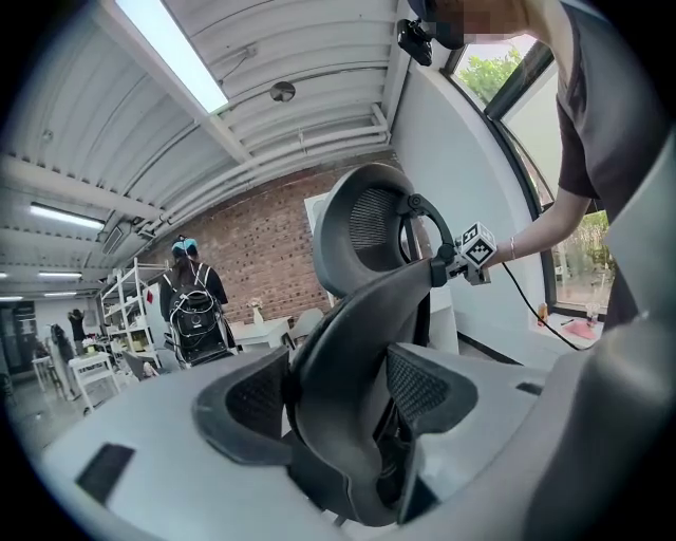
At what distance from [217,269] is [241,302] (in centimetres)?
60.7

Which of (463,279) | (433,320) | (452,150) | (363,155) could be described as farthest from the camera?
(363,155)

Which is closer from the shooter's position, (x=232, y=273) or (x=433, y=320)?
(x=433, y=320)

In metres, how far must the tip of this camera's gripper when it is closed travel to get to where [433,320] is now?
1.815

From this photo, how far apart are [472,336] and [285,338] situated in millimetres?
1945

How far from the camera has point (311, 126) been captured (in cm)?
158.4

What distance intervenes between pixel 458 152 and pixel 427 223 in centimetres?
93.1

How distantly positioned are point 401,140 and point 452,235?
1.331m

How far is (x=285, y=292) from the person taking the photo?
1.886 metres

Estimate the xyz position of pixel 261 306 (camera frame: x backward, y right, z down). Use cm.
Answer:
(-174.9, -93.0, 47.3)

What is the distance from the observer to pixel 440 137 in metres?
1.012

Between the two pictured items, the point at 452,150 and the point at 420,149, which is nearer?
the point at 452,150

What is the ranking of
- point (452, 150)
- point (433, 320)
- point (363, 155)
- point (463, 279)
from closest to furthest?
point (452, 150) → point (463, 279) → point (433, 320) → point (363, 155)

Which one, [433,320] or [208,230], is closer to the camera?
[433,320]

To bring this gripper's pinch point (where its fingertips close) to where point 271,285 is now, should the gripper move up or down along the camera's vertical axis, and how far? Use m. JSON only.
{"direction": "down", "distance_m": 0.181}

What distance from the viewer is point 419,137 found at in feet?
4.173

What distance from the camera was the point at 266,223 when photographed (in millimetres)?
1918

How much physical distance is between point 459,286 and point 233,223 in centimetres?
287.2

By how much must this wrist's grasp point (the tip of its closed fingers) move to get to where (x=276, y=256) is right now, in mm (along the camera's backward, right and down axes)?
(-1792, -801, -189)

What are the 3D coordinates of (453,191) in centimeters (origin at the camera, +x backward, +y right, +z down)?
(-114.9, 99.4, -66.0)

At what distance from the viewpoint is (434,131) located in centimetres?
104.0

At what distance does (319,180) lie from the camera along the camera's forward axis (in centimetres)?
190.2

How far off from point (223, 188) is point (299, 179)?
1014mm

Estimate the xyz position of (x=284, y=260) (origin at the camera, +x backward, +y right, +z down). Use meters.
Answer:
(-1.896, -0.679, -0.081)

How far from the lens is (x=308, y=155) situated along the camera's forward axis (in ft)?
5.412

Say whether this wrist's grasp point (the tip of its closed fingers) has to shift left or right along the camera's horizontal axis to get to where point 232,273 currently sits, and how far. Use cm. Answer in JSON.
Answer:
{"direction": "left", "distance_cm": 145.5}

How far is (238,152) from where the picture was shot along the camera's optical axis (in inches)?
56.60
